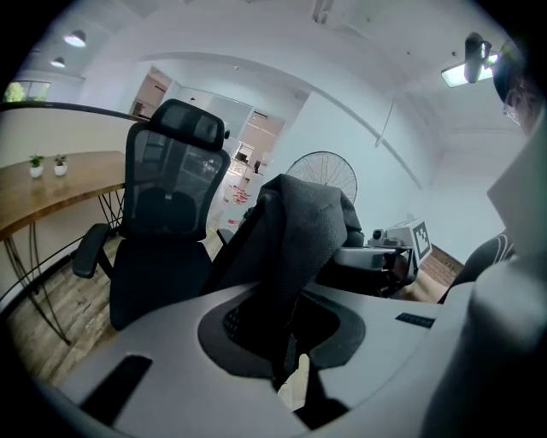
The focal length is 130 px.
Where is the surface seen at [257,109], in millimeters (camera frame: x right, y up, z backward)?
(-405, 2649, -2592)

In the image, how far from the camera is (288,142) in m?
1.308

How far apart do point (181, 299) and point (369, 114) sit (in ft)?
7.637

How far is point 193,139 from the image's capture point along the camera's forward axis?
509 millimetres

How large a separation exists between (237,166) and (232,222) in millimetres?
2889

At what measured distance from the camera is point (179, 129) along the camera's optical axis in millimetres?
442

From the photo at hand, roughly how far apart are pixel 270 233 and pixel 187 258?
0.712 m

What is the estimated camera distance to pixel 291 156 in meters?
1.347

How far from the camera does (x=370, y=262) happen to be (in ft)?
0.431

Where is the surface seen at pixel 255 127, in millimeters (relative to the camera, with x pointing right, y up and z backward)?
(-593, 2832, -3490)

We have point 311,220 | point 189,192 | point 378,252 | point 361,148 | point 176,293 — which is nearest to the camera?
point 311,220

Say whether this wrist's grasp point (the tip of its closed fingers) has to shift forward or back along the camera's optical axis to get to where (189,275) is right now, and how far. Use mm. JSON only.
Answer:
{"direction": "forward", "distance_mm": 420}

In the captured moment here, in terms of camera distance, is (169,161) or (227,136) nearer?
(169,161)

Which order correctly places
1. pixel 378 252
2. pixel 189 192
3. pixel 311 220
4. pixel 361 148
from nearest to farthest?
pixel 311 220, pixel 378 252, pixel 189 192, pixel 361 148

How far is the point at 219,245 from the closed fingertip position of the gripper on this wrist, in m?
1.545

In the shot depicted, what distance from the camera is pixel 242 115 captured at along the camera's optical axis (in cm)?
270.8

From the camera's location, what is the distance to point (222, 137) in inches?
21.58

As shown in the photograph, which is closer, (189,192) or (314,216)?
(314,216)

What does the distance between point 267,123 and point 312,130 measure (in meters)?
2.985

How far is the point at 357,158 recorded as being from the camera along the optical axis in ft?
4.300

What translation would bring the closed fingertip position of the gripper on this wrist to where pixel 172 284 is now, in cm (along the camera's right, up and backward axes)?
(-45.9, -23.9, -33.5)

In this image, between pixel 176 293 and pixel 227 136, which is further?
pixel 227 136

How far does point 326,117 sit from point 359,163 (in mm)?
671

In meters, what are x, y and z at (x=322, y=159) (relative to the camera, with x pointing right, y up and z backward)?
(0.446, 0.543, -1.089)

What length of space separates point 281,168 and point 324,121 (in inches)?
29.44

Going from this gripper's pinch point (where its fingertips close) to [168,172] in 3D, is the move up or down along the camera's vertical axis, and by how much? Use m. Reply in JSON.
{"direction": "up", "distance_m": 0.277}

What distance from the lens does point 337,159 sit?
103.5 cm
